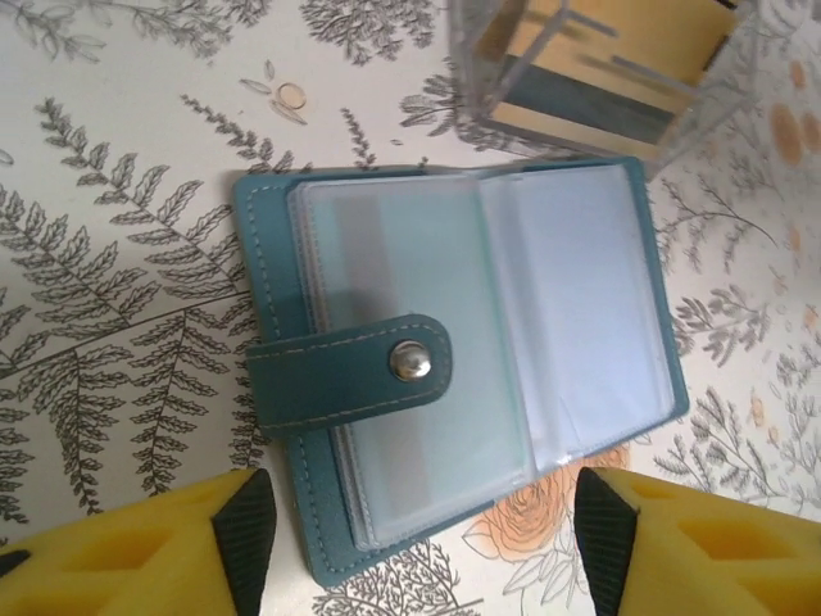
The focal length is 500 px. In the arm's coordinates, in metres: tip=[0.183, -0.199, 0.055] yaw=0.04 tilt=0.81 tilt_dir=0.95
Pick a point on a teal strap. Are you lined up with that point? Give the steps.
Teal strap: pixel (317, 381)
Where the gripper would land if lowered straight down: (343, 467)
Error right in the image ≈ -0.012 m
Error up in the image ≈ 0.022 m
Image right, in the arm's axes = (cos(yaw), sin(yaw)) = (cos(0.04), sin(0.04)) = (0.999, 0.040)
Image up, in the arm's axes = (-sin(yaw), cos(yaw)) = (-0.040, 0.999)
Move = error right × image right + error up × image up = -0.012 × (0.999, 0.040) + 0.022 × (-0.040, 0.999) = (-0.013, 0.021) m
Goal = tip + move = (0.183, -0.199) + (-0.013, 0.021) = (0.170, -0.178) m
Length of the move = √((-0.013)² + 0.021²) = 0.025 m
Lined up (within 0.02 m)? 0.025 ≥ 0.02, so no
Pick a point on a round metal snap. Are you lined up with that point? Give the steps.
Round metal snap: pixel (412, 366)
Where the gripper would land if lowered straight down: (343, 467)
Error right in the image ≈ 0.008 m
Error up in the image ≈ 0.025 m
Image right, in the arm's axes = (cos(yaw), sin(yaw)) = (cos(0.04), sin(0.04)) = (0.999, 0.040)
Image up, in the arm's axes = (-sin(yaw), cos(yaw)) = (-0.040, 0.999)
Move = error right × image right + error up × image up = 0.008 × (0.999, 0.040) + 0.025 × (-0.040, 0.999) = (0.007, 0.025) m
Goal = tip + move = (0.183, -0.199) + (0.007, 0.025) = (0.190, -0.174) m
Length of the move = √(0.007² + 0.025²) = 0.026 m
Lined up (within 0.02 m)? 0.026 ≥ 0.02, so no
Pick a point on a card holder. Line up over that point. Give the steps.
Card holder: pixel (520, 272)
Where the gripper would land if lowered straight down: (343, 467)
Error right in the image ≈ 0.057 m
Error up in the image ≈ 0.055 m
Image right, in the arm's axes = (cos(yaw), sin(yaw)) = (cos(0.04), sin(0.04)) = (0.999, 0.040)
Image up, in the arm's axes = (-sin(yaw), cos(yaw)) = (-0.040, 0.999)
Move = error right × image right + error up × image up = 0.057 × (0.999, 0.040) + 0.055 × (-0.040, 0.999) = (0.055, 0.057) m
Goal = tip + move = (0.183, -0.199) + (0.055, 0.057) = (0.238, -0.142) m
Length of the move = √(0.055² + 0.057²) = 0.079 m
Lined up before the move (within 0.02 m)? 0.079 ≥ 0.02, so no
